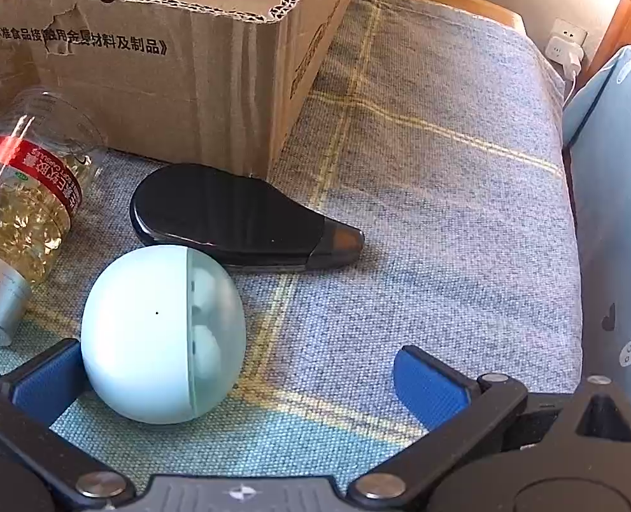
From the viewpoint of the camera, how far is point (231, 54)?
135 millimetres

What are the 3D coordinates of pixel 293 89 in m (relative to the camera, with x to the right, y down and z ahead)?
(-0.007, -0.064, 0.176)

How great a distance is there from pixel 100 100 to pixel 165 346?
0.11 m

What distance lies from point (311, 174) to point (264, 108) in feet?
0.17

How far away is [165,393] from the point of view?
0.11m

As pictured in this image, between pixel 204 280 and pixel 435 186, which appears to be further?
pixel 435 186

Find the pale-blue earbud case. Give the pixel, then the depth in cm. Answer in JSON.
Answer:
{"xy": [159, 332], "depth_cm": 11.2}

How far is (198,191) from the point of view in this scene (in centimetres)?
17.2

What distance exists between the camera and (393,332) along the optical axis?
6.50 inches

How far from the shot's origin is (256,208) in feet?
0.56

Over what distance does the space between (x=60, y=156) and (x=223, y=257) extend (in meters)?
0.07

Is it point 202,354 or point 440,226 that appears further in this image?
point 440,226

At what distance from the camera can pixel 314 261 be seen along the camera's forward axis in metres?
0.17

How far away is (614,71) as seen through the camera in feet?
2.39

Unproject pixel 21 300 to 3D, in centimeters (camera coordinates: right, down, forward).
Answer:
(-9.1, 1.5, 12.8)

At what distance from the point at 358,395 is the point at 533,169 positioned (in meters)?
0.15

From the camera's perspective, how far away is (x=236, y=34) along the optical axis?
0.13 m

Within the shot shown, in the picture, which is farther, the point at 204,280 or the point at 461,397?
the point at 204,280
